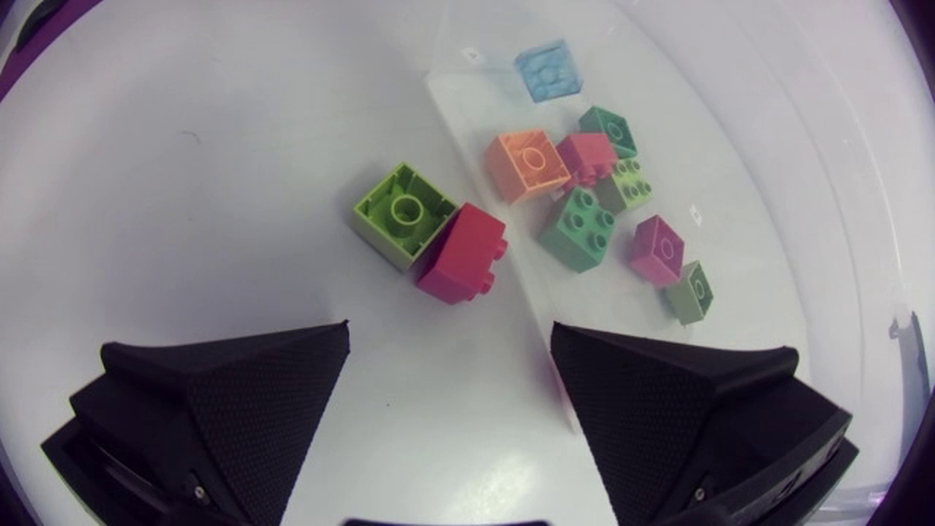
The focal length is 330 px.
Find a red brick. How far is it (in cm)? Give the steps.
Pixel: (460, 252)
Edge pixels: (443, 245), (492, 273)
Size in the image = sqrt((492 - 443)^2 + (273 - 245)^2) = 56 px
Actual size ≈ 2.1 cm
Distance = focal length * actual size / size in the image = 330 * 2.1 / 56 = 12.4 cm
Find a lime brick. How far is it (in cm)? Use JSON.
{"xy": [402, 212], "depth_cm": 14.1}
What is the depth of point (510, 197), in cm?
17.6
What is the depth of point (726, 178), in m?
0.305
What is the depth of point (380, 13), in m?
0.197
